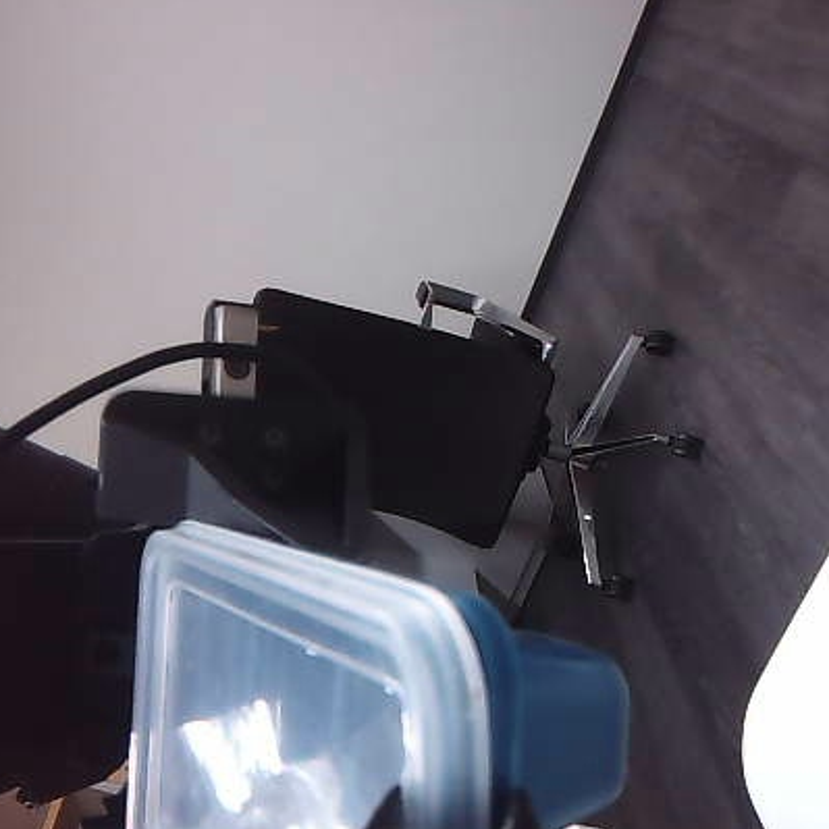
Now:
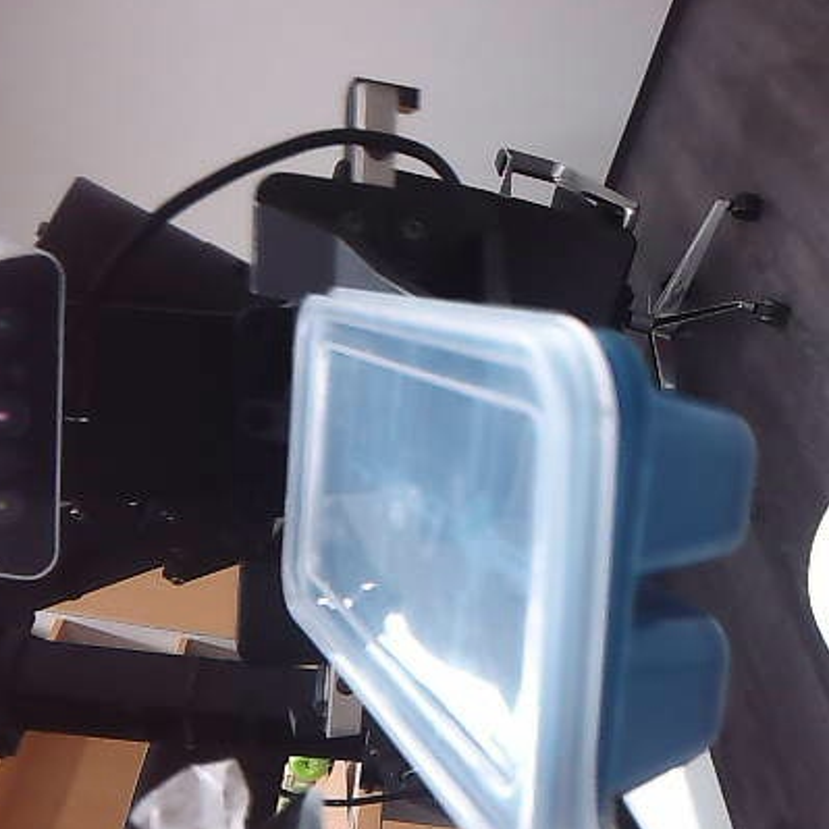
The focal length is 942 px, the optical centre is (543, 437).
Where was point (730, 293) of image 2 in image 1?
[645, 426]
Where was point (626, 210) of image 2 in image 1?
[544, 344]
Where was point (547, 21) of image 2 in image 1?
[468, 163]
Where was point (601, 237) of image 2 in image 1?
[518, 371]
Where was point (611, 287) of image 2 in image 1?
[529, 420]
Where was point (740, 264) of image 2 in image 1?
[655, 397]
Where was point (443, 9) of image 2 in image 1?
[368, 147]
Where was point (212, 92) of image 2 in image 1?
[131, 215]
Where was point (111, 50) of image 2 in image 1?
[27, 172]
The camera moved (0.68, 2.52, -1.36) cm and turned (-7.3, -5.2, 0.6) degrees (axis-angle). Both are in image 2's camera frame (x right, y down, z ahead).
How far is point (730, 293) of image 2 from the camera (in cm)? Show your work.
Same point in image 1: (645, 426)
Lens distortion: small
With the camera's turn undone = (645, 426) rotated by (7.3, 5.2, -0.6) degrees = (733, 302)
Disparity in y = 302 - 293 = 9 px, too small to triangulate
Depth by eye ~ 246.9 cm
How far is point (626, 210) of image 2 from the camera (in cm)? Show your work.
Same point in image 1: (544, 344)
Lens distortion: small
With the camera's turn undone = (544, 344) rotated by (7.3, 5.2, -0.6) degrees = (629, 219)
Disparity in y = 219 - 210 = 9 px, too small to triangulate
Depth by eye ~ 258.5 cm
